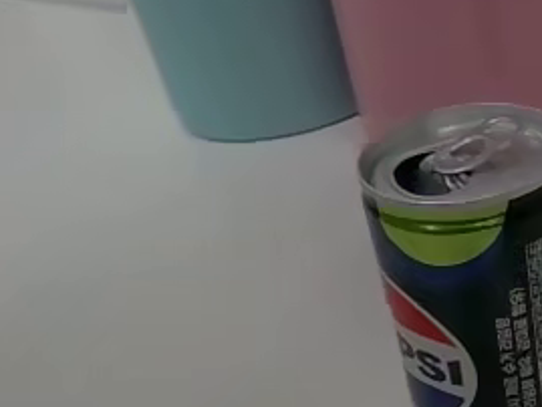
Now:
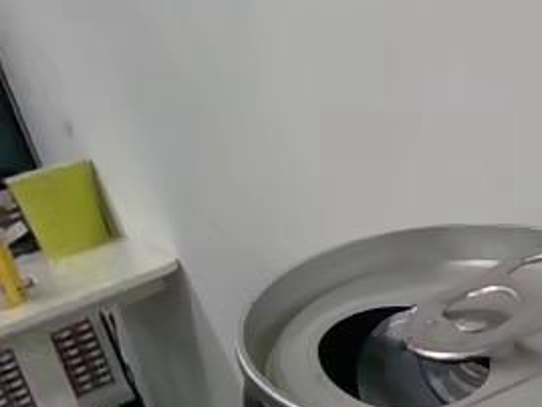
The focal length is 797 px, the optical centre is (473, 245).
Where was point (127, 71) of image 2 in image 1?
out of view
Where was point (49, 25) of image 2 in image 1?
out of view
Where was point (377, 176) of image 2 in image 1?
out of view
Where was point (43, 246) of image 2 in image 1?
out of view
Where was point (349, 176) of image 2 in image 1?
out of view
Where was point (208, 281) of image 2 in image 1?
out of view
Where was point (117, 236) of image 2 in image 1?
out of view
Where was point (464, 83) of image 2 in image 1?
out of view
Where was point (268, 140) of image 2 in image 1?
out of view
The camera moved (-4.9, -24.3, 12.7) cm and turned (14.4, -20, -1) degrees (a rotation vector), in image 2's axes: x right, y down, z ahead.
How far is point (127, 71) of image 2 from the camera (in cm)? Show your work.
In image 1: out of view, so can't triangulate
Estimated depth ~ 126.5 cm
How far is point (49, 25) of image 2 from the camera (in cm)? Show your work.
In image 1: out of view, so can't triangulate
Estimated depth ~ 162.0 cm
